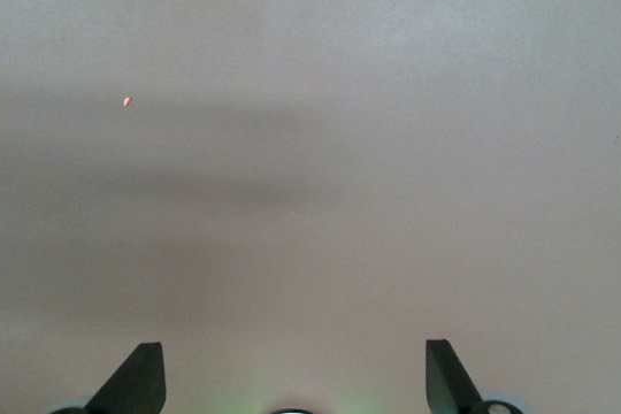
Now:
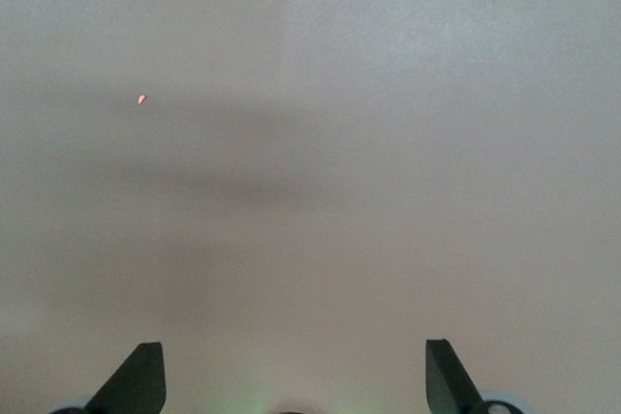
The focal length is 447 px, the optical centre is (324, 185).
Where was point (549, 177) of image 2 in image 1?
[537, 165]
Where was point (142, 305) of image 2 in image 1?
[137, 306]
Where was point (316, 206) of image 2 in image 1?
[305, 202]
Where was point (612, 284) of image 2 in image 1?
[606, 270]
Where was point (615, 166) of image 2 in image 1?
[604, 151]
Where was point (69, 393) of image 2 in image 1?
[68, 394]
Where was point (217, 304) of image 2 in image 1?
[212, 303]
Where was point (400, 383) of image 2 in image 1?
[398, 376]
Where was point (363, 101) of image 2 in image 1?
[348, 95]
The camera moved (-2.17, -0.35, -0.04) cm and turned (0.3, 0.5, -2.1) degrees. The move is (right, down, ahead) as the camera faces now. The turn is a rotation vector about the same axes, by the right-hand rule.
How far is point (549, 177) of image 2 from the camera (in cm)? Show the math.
Match in image 1: (537, 165)
Lens distortion: small
Without the rotation = (537, 165) rotated by (-0.3, -0.5, 2.1) degrees = (533, 175)
Parallax in x = 533 - 549 = -16 px
Pixels from centre = 533 - 324 = 209 px
Depth = (focal length · move right - pixels from centre · move ahead) / parallax = (447 · (-2.17) - 209 · (-0.04)) / (-16) = (-969.99 - (-8.36)) / (-16) = -961.63 / (-16) = 60.1 cm
